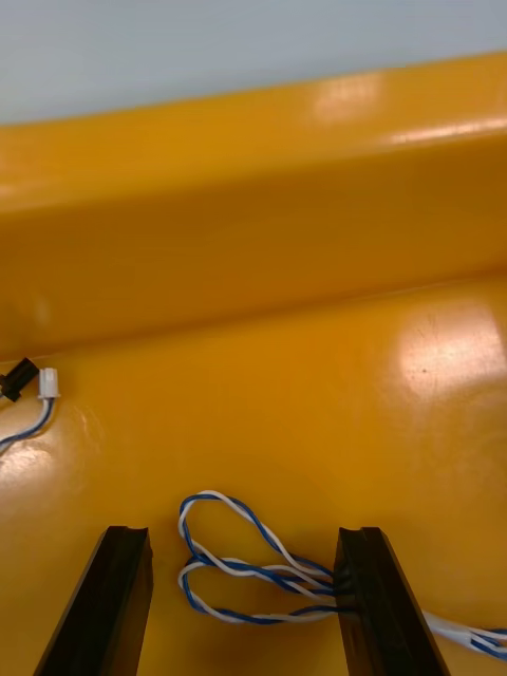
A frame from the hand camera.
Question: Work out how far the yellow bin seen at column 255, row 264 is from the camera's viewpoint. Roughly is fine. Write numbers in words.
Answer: ninety millimetres

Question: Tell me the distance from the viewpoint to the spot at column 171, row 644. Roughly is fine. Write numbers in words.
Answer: one hundred five millimetres

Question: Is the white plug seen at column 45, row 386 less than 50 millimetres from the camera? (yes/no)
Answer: no

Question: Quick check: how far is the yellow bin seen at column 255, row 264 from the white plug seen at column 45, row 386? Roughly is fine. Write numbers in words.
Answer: sixty-eight millimetres

